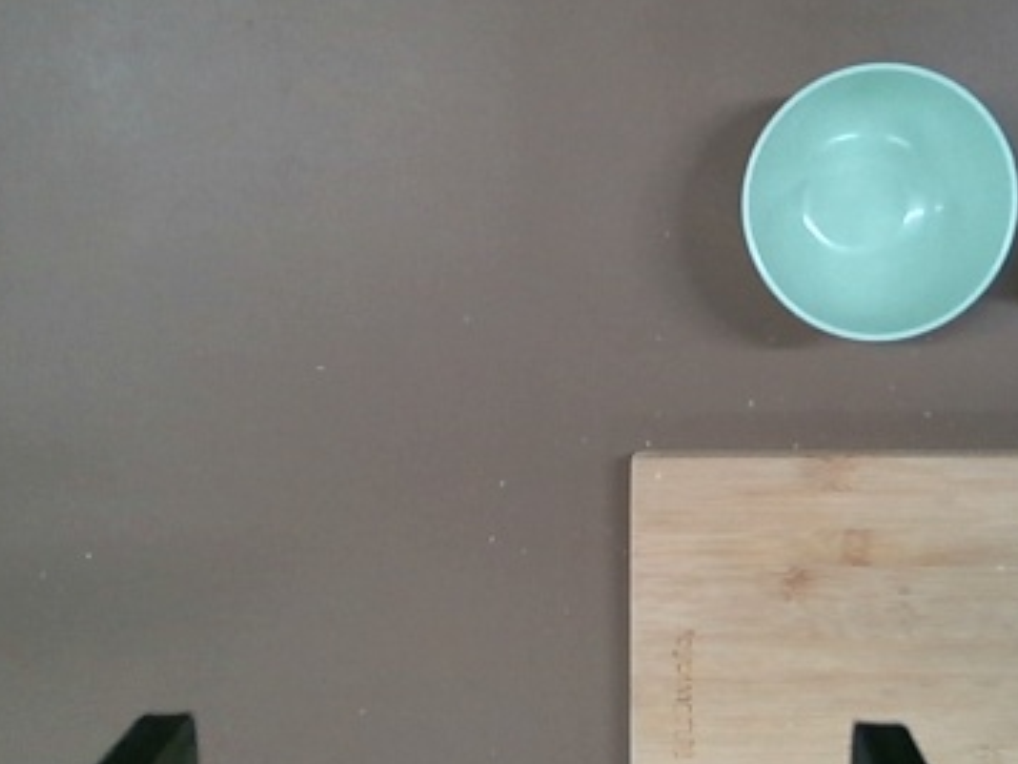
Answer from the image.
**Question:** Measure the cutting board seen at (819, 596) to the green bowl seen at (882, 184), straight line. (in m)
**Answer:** Just about 0.203 meters.

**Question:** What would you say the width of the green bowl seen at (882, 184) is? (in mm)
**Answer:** roughly 118 millimeters

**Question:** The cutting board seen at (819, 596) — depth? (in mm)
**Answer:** Maybe 547 millimeters.

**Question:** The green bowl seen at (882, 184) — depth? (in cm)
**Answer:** Maybe 51.9 centimeters.

